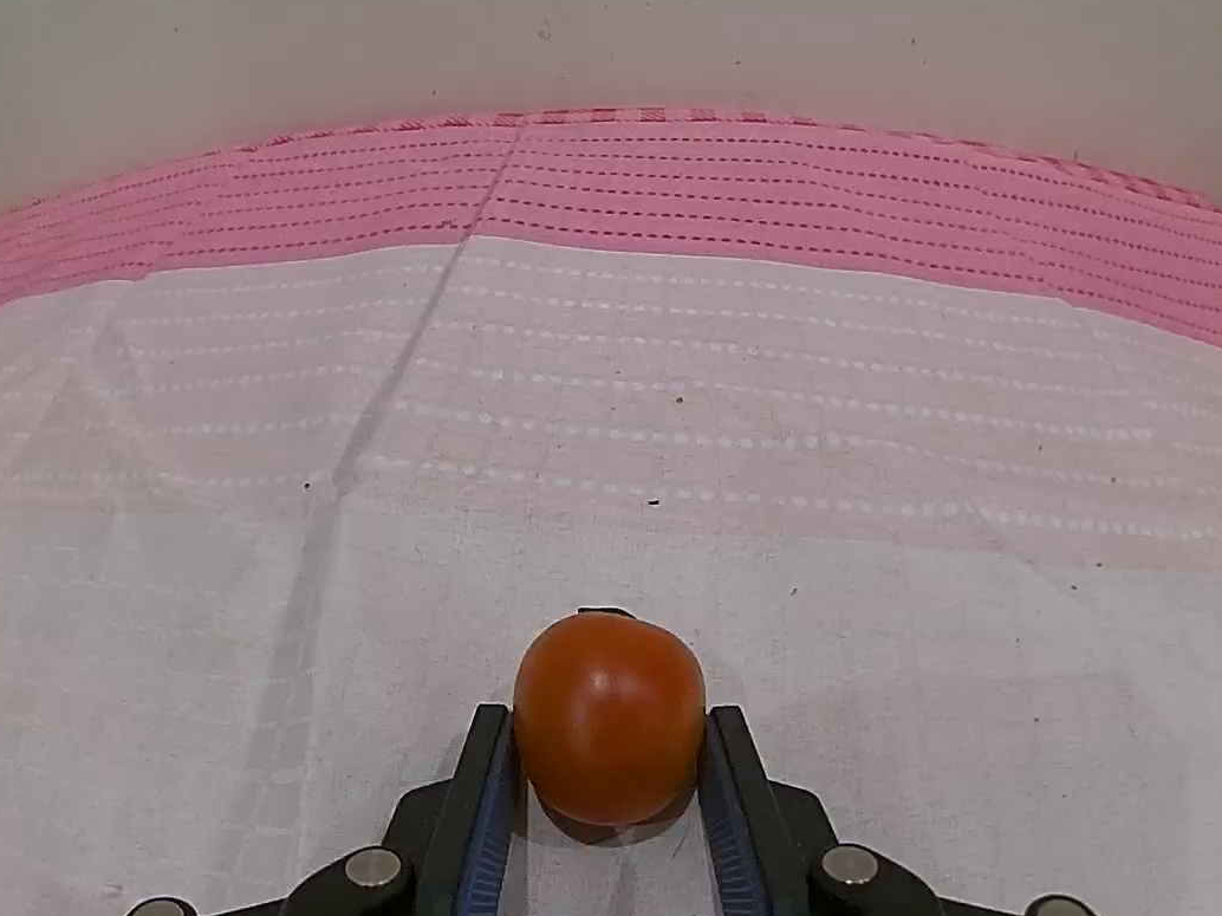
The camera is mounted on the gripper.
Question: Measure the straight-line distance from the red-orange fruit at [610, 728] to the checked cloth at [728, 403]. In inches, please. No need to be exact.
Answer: 4 inches.

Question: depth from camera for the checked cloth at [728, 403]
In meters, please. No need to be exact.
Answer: 0.19 meters.

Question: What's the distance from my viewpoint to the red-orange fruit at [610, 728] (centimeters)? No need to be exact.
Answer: 10 centimeters.

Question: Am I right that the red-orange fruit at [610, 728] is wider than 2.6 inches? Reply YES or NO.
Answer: NO.

